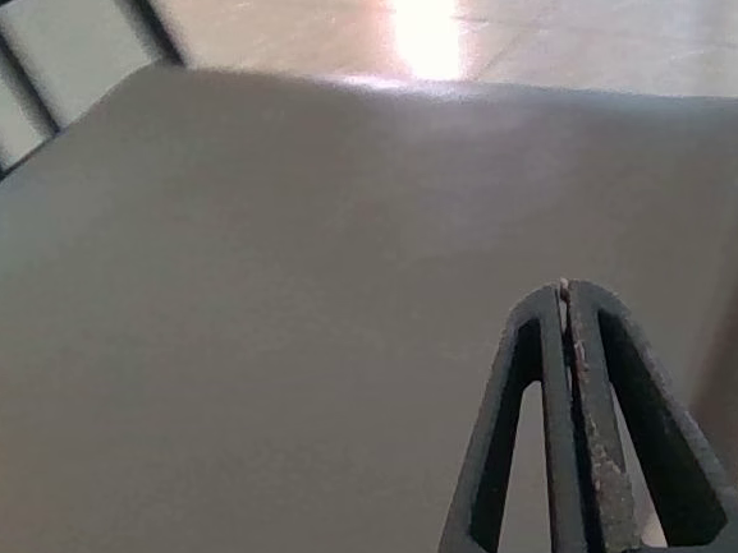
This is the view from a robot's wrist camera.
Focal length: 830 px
Of the spot at pixel (470,10) and the spot at pixel (238,230), which lies nearer to the camera? Answer in a sentence. The spot at pixel (238,230) is in front.
So how far away from us is the spot at pixel (326,211) in this picture? (in cm) Tell me briefly. About 39.0 cm from the camera.
Camera distance of the spot at pixel (168,273)? (in cm) Tell me briefly. 38.3 cm.
Who's farther from the camera here, the spot at pixel (549,74) or the spot at pixel (521,7)? Answer in a sentence. The spot at pixel (521,7) lies farther out.
